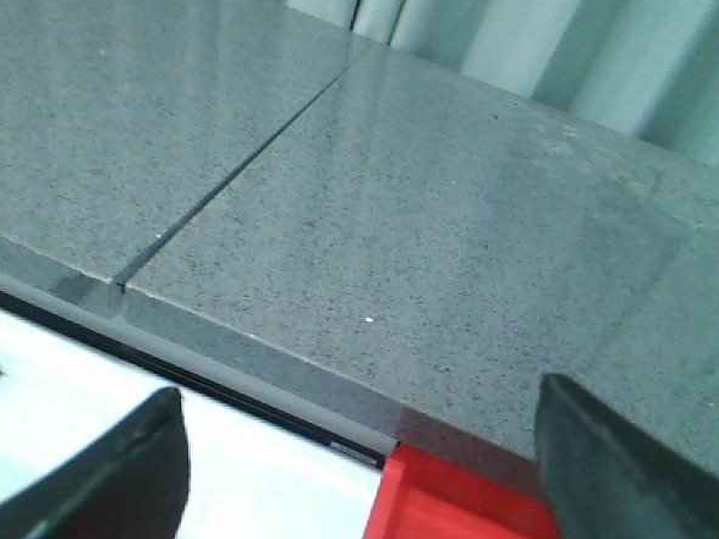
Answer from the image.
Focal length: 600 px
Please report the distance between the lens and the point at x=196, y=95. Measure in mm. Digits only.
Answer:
641
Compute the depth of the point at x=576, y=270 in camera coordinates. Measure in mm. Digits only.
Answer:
580
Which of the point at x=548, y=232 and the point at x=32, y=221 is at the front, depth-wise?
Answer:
point at x=32, y=221
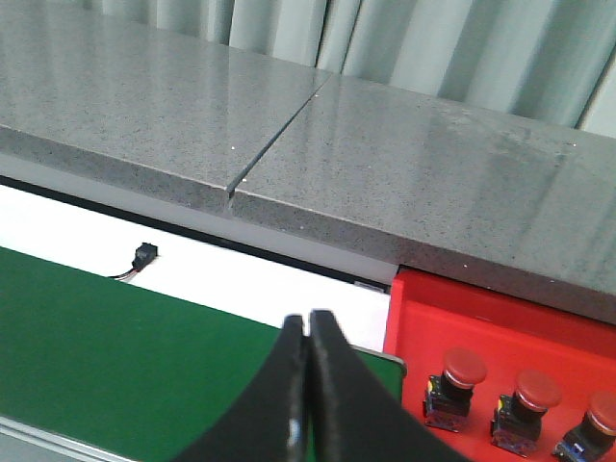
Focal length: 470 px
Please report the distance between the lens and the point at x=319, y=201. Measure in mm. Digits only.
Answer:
581
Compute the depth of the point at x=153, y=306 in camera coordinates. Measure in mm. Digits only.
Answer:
426
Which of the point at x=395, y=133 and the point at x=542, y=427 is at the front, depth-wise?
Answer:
point at x=542, y=427
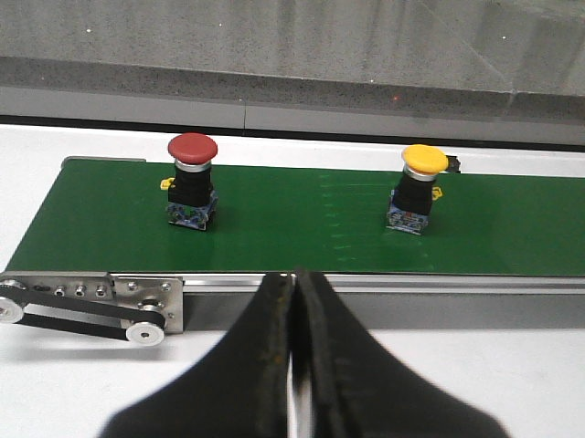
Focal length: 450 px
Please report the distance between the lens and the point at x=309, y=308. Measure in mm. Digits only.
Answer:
96
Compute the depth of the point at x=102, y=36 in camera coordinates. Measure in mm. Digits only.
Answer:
637
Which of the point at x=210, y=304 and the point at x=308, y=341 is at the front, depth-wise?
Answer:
point at x=308, y=341
